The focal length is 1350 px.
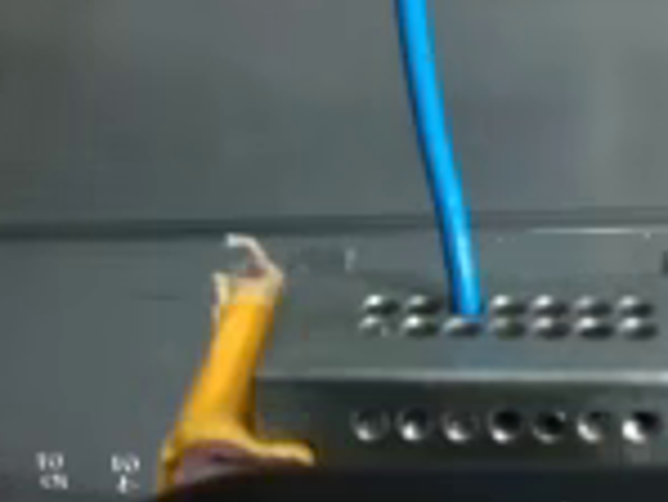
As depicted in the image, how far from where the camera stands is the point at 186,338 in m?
0.299

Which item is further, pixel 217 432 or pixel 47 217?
pixel 47 217

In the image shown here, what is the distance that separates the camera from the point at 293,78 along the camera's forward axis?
27.9 cm

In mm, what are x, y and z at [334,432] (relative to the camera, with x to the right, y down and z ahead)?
(0, 15, 113)

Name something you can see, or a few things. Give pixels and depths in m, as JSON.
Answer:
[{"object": "grey connector", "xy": [508, 378], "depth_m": 0.108}]

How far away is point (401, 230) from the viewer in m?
0.275

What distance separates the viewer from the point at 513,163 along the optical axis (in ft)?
0.863

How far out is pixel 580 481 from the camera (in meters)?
0.087

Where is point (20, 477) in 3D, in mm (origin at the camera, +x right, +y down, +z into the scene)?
(-72, 53, 326)

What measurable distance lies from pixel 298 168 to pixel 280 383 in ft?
0.567

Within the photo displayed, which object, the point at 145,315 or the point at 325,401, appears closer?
the point at 325,401

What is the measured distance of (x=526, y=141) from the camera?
262 mm

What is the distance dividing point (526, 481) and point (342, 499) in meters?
0.012

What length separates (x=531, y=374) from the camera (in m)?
0.108

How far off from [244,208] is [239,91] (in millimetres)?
24

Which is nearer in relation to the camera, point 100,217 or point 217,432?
point 217,432

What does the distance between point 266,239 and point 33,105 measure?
0.204 ft

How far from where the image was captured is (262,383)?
11.2 cm
